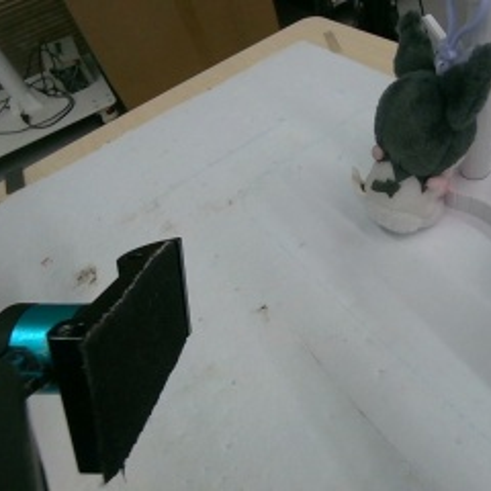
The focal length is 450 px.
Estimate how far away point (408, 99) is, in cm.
24.8
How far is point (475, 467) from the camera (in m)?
0.204
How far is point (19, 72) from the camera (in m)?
2.036
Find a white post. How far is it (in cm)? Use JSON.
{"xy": [25, 105], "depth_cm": 187.6}
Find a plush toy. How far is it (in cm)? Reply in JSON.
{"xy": [432, 101], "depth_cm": 24.1}
